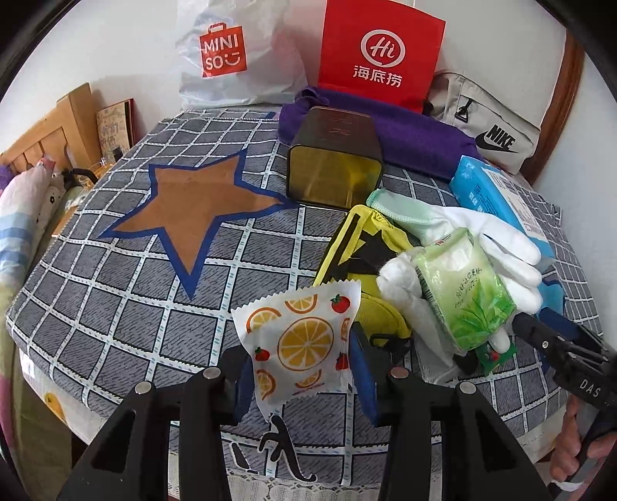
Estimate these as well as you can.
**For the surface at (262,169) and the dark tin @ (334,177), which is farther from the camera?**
The surface at (262,169).

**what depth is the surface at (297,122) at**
Approx. 251mm.

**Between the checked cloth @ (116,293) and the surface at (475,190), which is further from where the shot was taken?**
The surface at (475,190).

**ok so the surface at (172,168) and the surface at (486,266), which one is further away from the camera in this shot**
The surface at (172,168).

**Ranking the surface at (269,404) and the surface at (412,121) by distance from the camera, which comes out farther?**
The surface at (412,121).

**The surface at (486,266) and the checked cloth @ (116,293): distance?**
Approx. 278mm.

